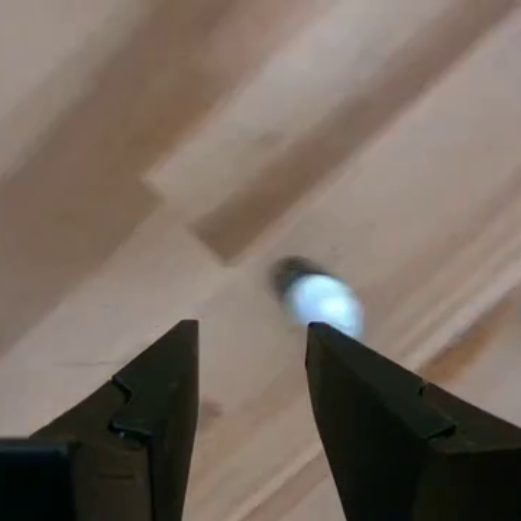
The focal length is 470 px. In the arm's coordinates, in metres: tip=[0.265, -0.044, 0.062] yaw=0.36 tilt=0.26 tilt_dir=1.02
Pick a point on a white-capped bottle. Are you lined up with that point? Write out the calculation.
White-capped bottle: at (317, 298)
Where the gripper would land: (212, 286)
Offset right in the image ≈ 0.026 m
Offset up in the image ≈ 0.003 m
Image right, in the arm's axes = (cos(yaw), sin(yaw)) = (cos(0.36), sin(0.36)) = (0.936, 0.352)
Image up, in the arm's axes = (-sin(yaw), cos(yaw)) = (-0.352, 0.936)
Move = offset right × image right + offset up × image up = 0.026 × (0.936, 0.352) + 0.003 × (-0.352, 0.936) = (0.023, 0.012) m
Target = tip + move = (0.265, -0.044) + (0.023, 0.012) = (0.288, -0.032) m
Length of the move = √(0.023² + 0.012²) = 0.026 m
Lined up (within 0.02 m)? 0.026 ≥ 0.02, so no
